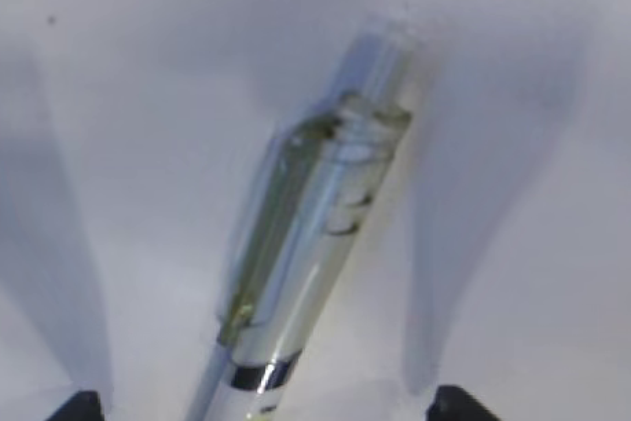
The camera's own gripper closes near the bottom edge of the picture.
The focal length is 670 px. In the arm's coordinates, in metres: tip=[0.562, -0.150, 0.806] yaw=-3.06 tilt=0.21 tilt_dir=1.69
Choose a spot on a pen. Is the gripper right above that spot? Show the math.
Pen: at (334, 158)
Where the gripper would land: (261, 408)
Error right in the image ≈ 0.011 m
Error up in the image ≈ 0.046 m
Image right, in the arm's axes = (cos(yaw), sin(yaw)) = (cos(-3.06), sin(-3.06)) = (-0.997, -0.082)
Image up, in the arm's axes = (-sin(yaw), cos(yaw)) = (0.082, -0.997)
Move = error right × image right + error up × image up = 0.011 × (-0.997, -0.082) + 0.046 × (0.082, -0.997) = (-0.007, -0.047) m
Target = tip + move = (0.562, -0.150) + (-0.007, -0.047) = (0.555, -0.197) m
Distance to move = √((-0.007)² + (-0.047)²) = 0.048 m
Lined up (within 0.02 m)? 0.048 ≥ 0.02, so no
